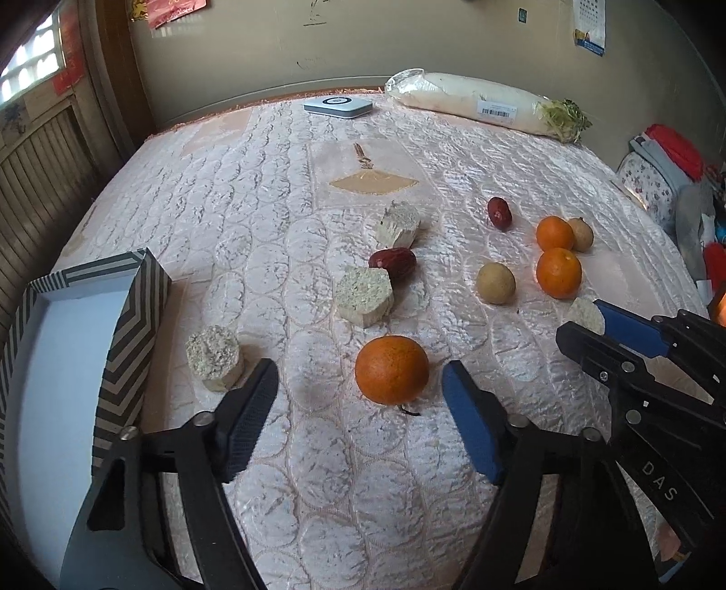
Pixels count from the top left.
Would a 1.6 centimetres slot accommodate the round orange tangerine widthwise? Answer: nope
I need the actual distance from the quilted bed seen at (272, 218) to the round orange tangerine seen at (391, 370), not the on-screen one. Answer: roughly 15.4 centimetres
